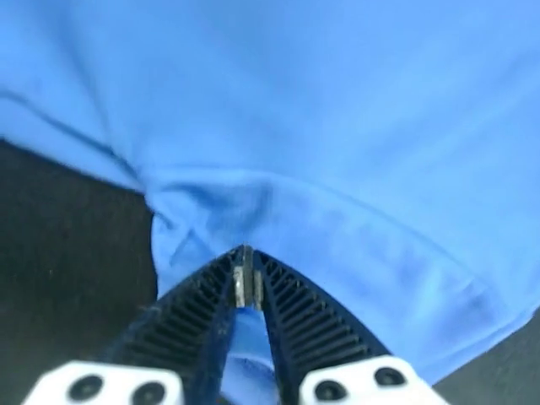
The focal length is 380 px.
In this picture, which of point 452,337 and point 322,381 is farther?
point 452,337

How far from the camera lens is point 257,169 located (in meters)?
0.126

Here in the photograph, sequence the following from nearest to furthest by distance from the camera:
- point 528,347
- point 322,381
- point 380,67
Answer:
point 322,381
point 380,67
point 528,347

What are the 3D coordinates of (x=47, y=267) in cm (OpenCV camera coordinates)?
(-9.1, 2.5, 14.9)

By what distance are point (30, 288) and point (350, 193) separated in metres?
0.132

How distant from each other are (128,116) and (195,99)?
2.2 centimetres

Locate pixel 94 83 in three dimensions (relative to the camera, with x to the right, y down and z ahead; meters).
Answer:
(-0.057, -0.037, 0.118)

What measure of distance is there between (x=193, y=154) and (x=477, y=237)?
0.337ft

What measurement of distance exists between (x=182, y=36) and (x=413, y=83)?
0.072 m

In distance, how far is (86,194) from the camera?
137mm

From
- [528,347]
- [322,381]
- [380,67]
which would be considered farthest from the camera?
[528,347]

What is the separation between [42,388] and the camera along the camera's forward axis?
0.231 ft

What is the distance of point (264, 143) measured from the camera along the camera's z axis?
0.409 ft

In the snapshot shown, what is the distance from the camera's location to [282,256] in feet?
0.444

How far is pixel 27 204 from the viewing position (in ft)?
0.455

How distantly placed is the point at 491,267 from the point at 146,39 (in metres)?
0.139

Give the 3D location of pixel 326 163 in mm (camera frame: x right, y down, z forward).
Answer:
(16, -13, 127)

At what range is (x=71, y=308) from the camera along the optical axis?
0.514 feet

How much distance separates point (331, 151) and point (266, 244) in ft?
0.129

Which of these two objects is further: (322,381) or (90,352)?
(90,352)

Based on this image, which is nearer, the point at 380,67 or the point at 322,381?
the point at 322,381

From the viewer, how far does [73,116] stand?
12.2cm

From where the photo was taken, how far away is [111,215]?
0.140 metres
